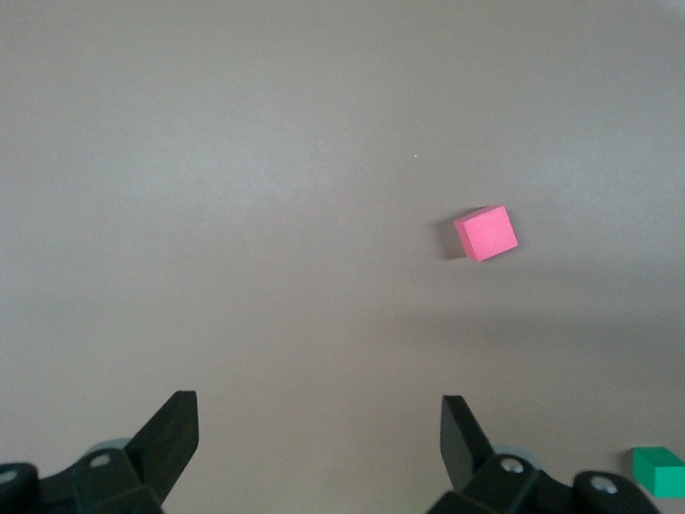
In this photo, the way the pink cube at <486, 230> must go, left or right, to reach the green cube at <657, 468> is right.
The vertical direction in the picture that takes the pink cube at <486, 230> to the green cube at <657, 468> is down.
